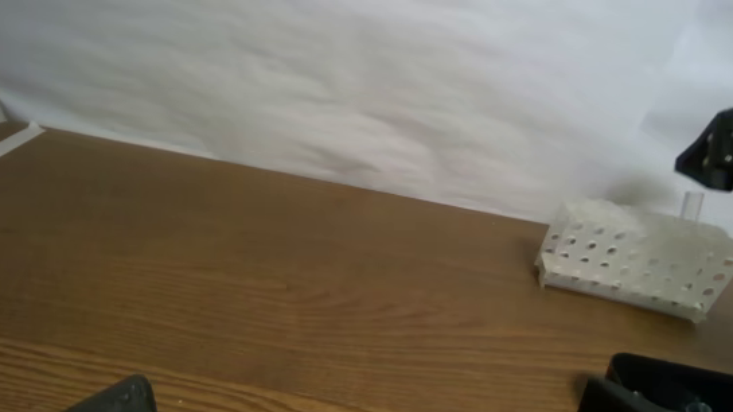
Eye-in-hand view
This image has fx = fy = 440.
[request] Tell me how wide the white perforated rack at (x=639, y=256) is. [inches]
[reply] To grasp the white perforated rack at (x=639, y=256), the gripper must open about 4.0 in.
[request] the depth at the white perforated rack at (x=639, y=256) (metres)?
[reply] In camera coordinates, the white perforated rack at (x=639, y=256) has a depth of 0.451 m.
